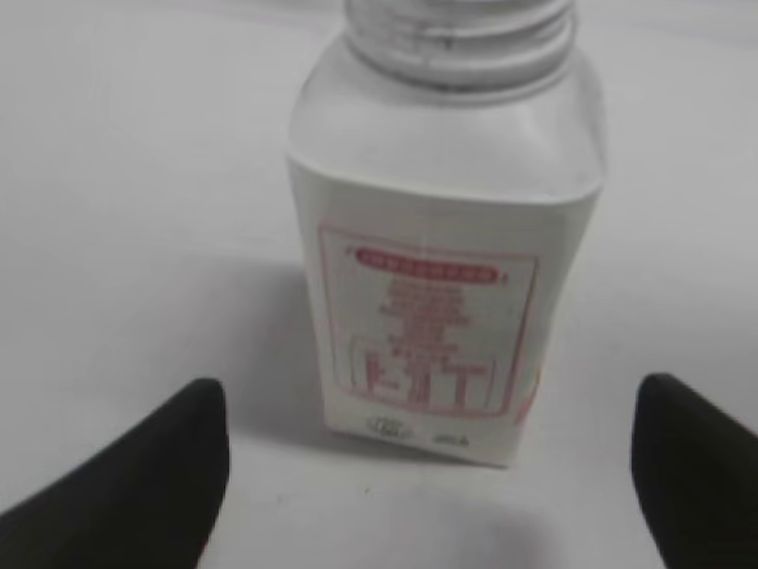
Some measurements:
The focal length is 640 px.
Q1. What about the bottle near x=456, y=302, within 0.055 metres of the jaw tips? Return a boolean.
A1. True

